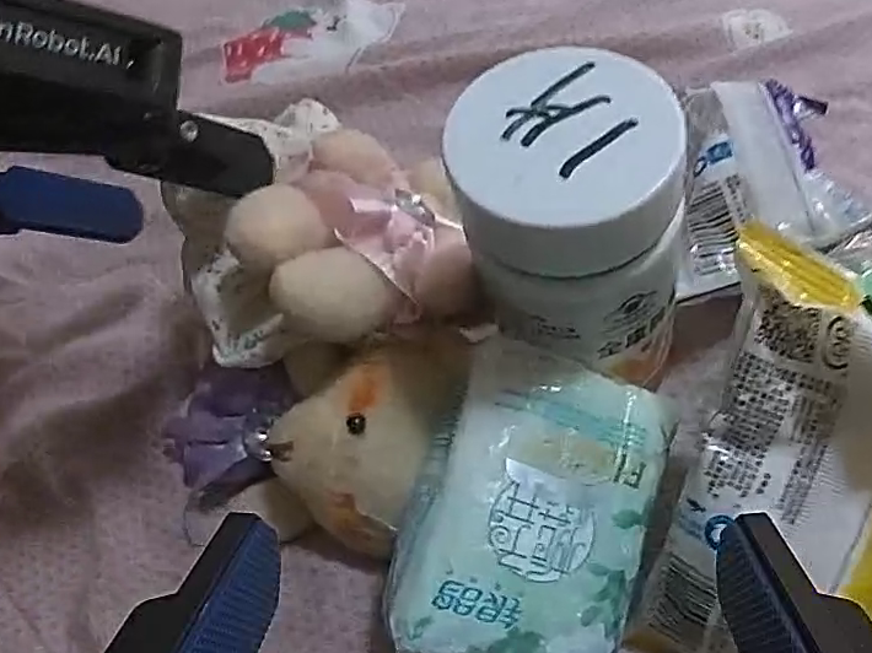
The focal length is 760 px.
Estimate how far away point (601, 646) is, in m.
0.158
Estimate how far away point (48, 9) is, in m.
0.113
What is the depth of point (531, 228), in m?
0.137
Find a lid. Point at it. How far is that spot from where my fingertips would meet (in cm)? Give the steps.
Where the fingertips would meet: pixel (510, 533), depth ≈ 12.9 cm
Lid: pixel (561, 146), depth ≈ 14.3 cm
Ahead = object depth - fingertip depth = 14.3 - 12.9 = 1.4 cm
Right of the fingertips ≈ 1.0 cm
Down from the fingertips ≈ -7.1 cm
Straight-line distance = √(ahead² + right² + down²) = √(1.4² + 1.0² + (-7.1)²) = 7.3 cm
